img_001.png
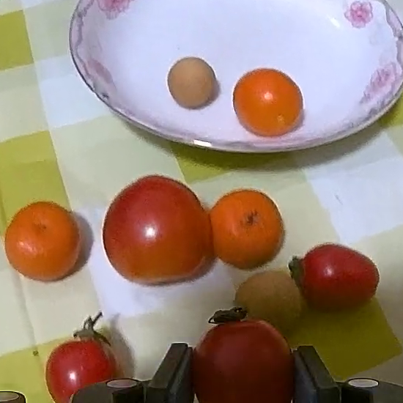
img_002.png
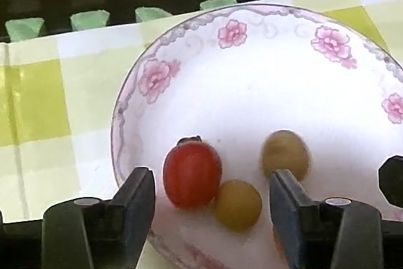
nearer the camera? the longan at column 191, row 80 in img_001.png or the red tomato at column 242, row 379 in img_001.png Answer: red tomato
